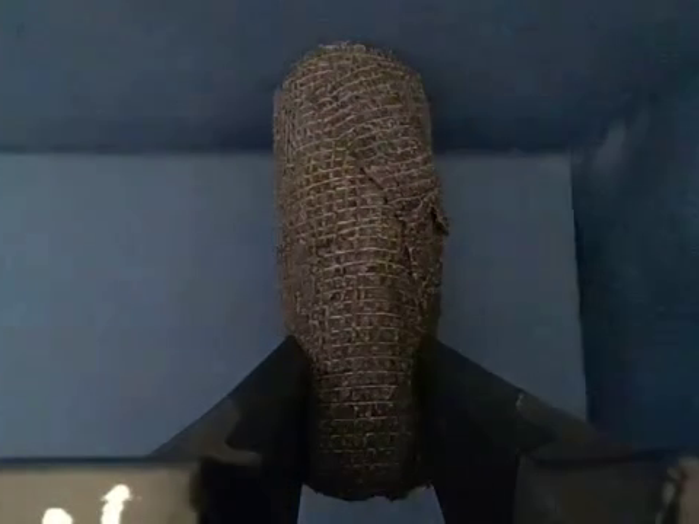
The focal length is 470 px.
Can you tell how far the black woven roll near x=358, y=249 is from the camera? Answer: The camera is 9.5 centimetres from the black woven roll near x=358, y=249.
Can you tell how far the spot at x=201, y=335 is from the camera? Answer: The camera is 14.9 centimetres from the spot at x=201, y=335.
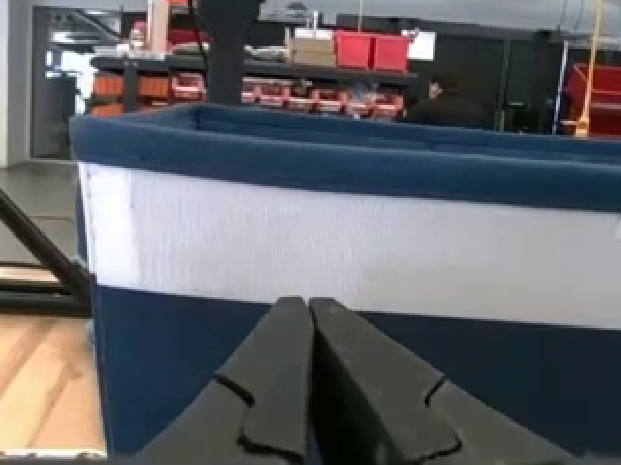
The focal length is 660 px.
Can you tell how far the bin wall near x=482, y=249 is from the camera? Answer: The camera is 15.1 centimetres from the bin wall near x=482, y=249.
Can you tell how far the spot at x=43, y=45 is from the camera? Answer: The camera is 476.9 centimetres from the spot at x=43, y=45.
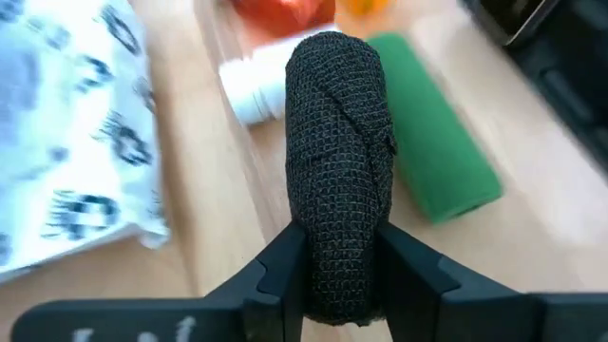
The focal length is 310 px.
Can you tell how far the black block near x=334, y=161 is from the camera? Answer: The camera is 9.8 centimetres from the black block near x=334, y=161.
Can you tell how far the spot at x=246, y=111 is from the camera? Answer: The camera is 17.1 centimetres from the spot at x=246, y=111.
